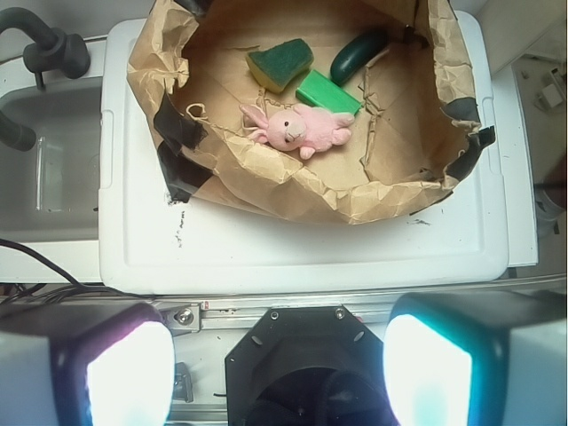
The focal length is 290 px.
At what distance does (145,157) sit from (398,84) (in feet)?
0.904

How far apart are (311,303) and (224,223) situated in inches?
4.77

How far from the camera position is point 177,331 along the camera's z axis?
0.299 m

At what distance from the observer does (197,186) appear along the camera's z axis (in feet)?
0.823

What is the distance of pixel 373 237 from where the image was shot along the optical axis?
0.296 metres

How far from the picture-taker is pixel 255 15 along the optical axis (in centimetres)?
29.2

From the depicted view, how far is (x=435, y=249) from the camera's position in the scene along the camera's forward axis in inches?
11.58

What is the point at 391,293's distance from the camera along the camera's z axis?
0.296m

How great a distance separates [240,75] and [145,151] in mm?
128

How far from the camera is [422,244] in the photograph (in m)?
0.295

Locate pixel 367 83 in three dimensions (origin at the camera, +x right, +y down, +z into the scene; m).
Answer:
(0.101, -0.138, 0.296)

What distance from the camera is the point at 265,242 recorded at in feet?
0.972

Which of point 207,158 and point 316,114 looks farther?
point 316,114

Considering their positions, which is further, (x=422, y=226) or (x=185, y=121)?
(x=422, y=226)

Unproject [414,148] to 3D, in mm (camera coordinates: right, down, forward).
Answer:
(148, -71, 296)

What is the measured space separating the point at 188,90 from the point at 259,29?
10.0cm

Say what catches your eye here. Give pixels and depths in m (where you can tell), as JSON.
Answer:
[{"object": "wedge-shaped green sponge", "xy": [280, 65]}, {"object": "pink plush bunny", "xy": [302, 128]}, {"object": "light green flat block", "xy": [327, 91], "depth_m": 0.290}, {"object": "crumpled brown paper basin", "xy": [294, 182]}]
